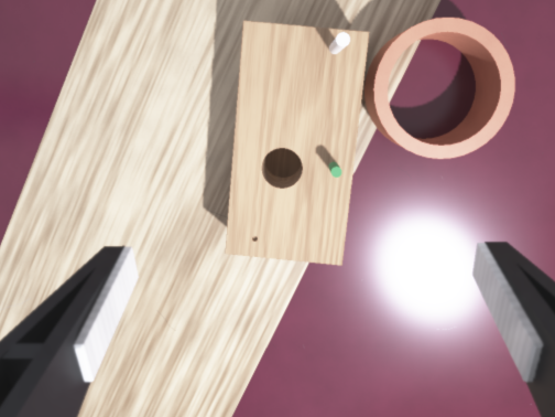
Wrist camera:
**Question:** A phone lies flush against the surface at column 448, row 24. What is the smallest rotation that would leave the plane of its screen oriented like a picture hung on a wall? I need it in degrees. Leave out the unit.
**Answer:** 90

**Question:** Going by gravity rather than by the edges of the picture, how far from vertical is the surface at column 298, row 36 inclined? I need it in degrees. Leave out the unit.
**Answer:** 90

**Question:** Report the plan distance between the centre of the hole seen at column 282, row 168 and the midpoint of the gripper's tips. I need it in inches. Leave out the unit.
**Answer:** 1.0

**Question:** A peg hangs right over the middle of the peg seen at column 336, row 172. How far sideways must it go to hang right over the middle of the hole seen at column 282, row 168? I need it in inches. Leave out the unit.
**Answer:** 1.4

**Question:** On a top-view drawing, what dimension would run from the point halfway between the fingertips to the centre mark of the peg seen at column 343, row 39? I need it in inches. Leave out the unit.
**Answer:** 2.5

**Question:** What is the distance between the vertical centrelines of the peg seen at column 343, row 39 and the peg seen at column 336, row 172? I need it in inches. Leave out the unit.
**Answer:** 3.1

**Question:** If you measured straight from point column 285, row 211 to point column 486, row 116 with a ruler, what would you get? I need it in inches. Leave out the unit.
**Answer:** 6.1

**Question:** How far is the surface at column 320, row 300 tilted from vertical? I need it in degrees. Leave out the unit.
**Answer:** 90

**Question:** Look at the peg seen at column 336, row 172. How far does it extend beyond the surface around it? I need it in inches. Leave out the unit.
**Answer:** 0.9

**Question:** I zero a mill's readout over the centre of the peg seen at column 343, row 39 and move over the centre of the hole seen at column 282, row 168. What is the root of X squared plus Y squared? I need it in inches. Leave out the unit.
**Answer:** 3.5

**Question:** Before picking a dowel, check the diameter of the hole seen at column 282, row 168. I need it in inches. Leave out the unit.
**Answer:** 1.1

